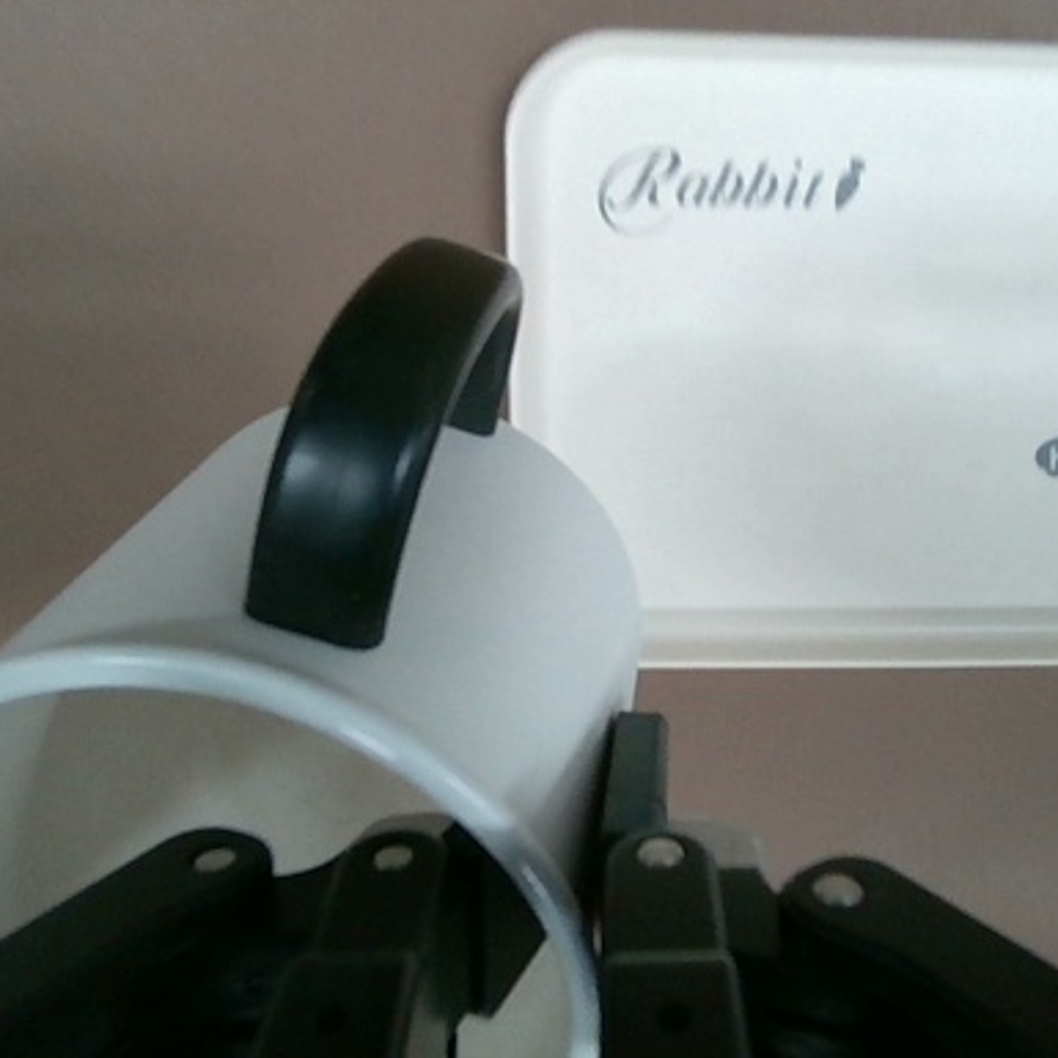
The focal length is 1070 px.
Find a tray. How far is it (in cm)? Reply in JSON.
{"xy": [932, 350], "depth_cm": 37.3}
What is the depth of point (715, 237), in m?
0.36
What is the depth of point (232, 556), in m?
0.12
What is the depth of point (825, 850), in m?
0.44
